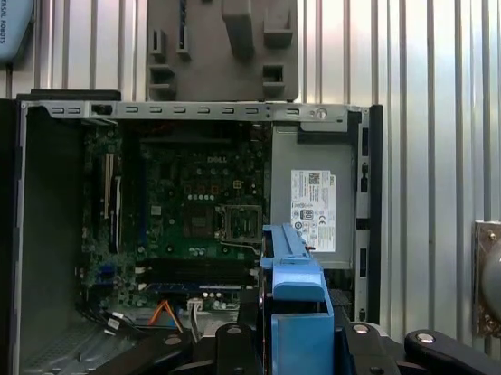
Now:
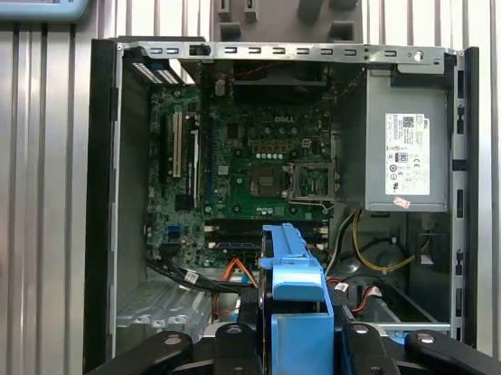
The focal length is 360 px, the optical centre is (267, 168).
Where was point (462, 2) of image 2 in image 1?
[400, 39]
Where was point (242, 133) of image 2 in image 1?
[175, 173]
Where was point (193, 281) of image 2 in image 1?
[116, 327]
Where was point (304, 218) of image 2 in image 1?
[236, 258]
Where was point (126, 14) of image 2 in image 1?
[63, 52]
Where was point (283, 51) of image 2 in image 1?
[184, 111]
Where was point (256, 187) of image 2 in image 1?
[188, 228]
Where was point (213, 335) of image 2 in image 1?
on the gripper
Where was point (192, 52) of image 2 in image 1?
[94, 112]
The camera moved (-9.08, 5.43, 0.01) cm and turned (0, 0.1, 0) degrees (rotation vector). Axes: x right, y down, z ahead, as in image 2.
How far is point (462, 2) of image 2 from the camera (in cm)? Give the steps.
Same point in image 1: (400, 39)
Lens distortion: small
Corrected for the turn = (400, 39) rotated by (0, -0.1, 0) degrees = (399, 39)
Parallax in x = 399 - 462 = -63 px
Pixels from centre = 399 - 267 = 132 px
Depth = (focal length * move right - pixels from centre * move ahead) / parallax = (360 * (-9.08) - 132 * 0.01) / (-63) = (-3268.8 - 1.32) / (-63) = -3270.12 / (-63) = 51.9 cm
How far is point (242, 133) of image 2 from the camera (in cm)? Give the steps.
Same point in image 1: (175, 173)
Lens distortion: small
Corrected for the turn = (175, 173) rotated by (0, -0.1, 0) degrees = (174, 173)
Parallax in x = 174 - 242 = -68 px
Pixels from centre = 174 - 267 = -93 px
Depth = (focal length * move right - pixels from centre * move ahead) / parallax = (360 * (-9.08) - (-93) * 0.01) / (-68) = (-3268.8 - (-0.93)) / (-68) = -3267.87 / (-68) = 48.1 cm
